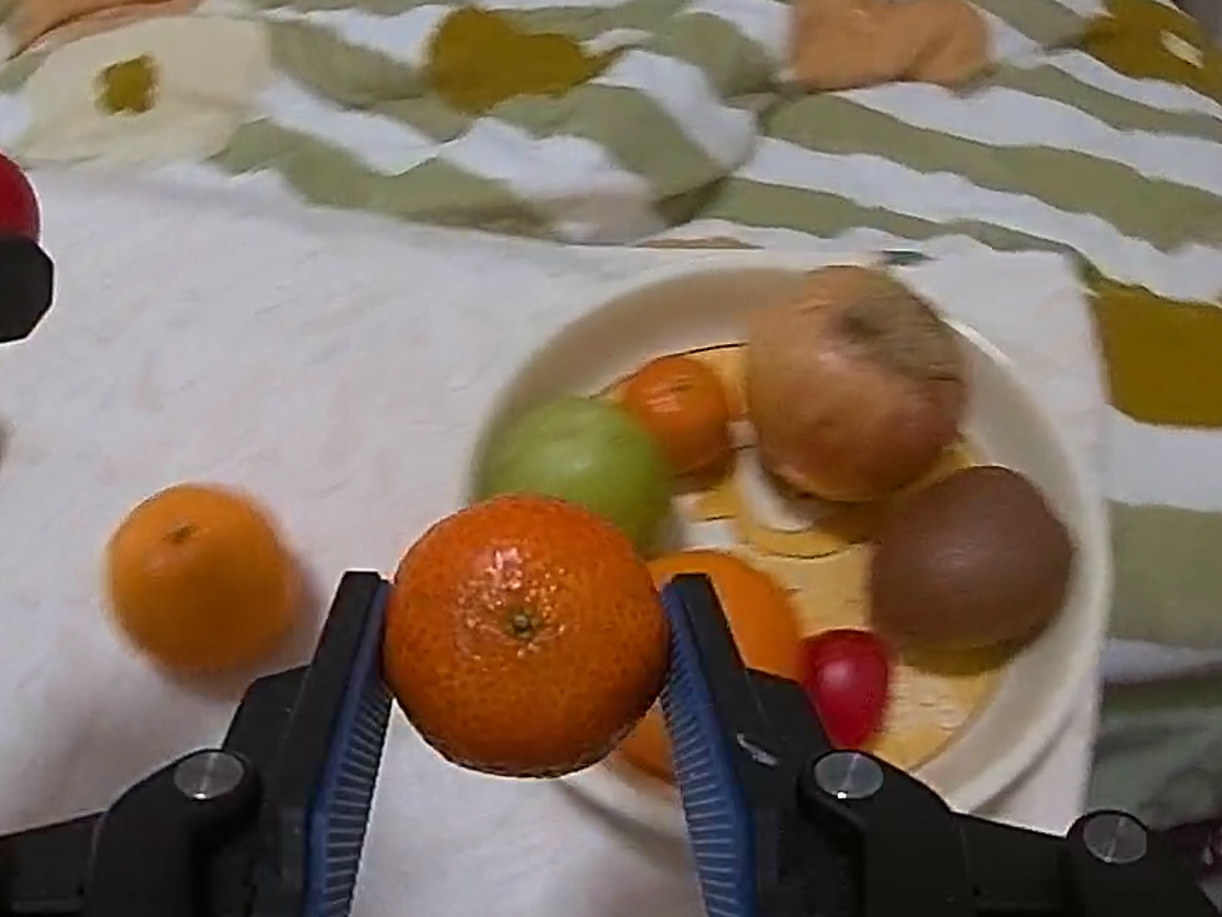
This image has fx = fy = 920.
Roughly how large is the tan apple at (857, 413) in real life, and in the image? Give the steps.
Actual span ≈ 6.9 cm
Edges: (851, 267), (861, 503)
Span in the image = √((861 - 851)² + (503 - 267)²) = 236 px
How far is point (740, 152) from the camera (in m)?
0.69
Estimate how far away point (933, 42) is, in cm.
75.1
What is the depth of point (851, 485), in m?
0.25
